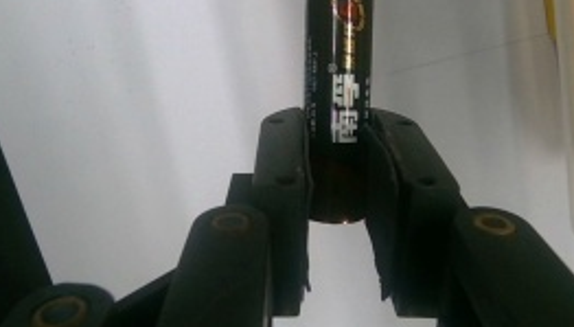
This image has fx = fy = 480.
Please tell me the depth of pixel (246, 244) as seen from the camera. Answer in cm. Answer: 6.8
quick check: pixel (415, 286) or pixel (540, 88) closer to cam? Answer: pixel (415, 286)
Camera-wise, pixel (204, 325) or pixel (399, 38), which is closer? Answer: pixel (204, 325)
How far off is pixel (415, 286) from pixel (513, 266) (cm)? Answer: 2.0
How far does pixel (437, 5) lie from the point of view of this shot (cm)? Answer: 25.3
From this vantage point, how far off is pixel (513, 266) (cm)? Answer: 6.3
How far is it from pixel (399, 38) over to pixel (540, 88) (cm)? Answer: 8.9
